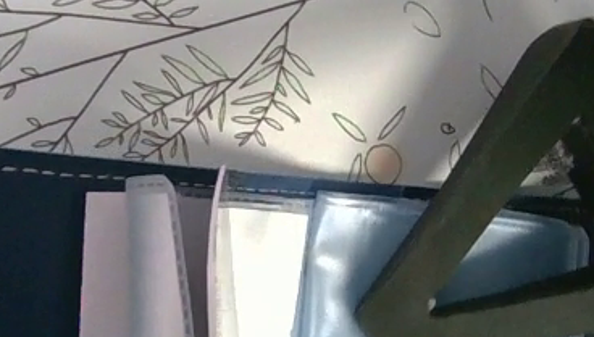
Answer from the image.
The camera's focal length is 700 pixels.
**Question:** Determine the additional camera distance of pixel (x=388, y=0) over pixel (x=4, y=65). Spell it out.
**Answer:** Three centimetres.

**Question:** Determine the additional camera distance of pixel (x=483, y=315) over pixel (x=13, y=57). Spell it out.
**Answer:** Two centimetres.

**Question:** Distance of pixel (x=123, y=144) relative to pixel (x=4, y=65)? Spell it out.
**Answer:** Three centimetres.

